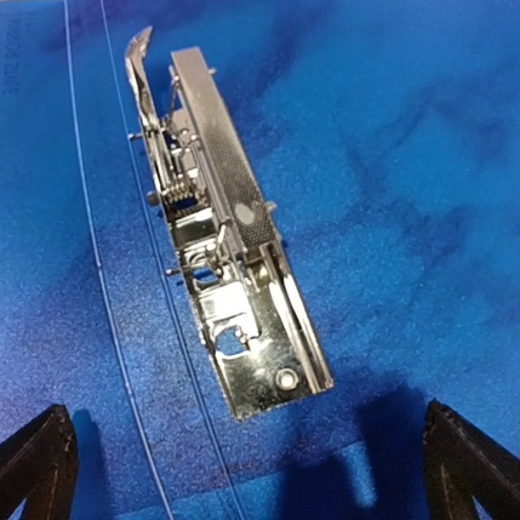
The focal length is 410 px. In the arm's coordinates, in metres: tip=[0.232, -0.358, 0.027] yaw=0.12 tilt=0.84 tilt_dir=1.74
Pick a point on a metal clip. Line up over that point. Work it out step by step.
Metal clip: at (257, 335)
Going straight down, the gripper lands at: (250, 433)
Gap right in the image ≈ 0.001 m
Gap up in the image ≈ 0.027 m
Image right, in the arm's axes = (cos(yaw), sin(yaw)) = (cos(0.12), sin(0.12)) = (0.993, 0.120)
Image up, in the arm's axes = (-sin(yaw), cos(yaw)) = (-0.120, 0.993)
Move = gap right · image right + gap up · image up = 0.001 · (0.993, 0.120) + 0.027 · (-0.120, 0.993) = (-0.002, 0.027) m
New position = tip + move = (0.232, -0.358) + (-0.002, 0.027) = (0.230, -0.331) m
Distance to move = √((-0.002)² + 0.027²) = 0.027 m
Lined up to begin with (within 0.02 m)? 0.027 ≥ 0.02, so no
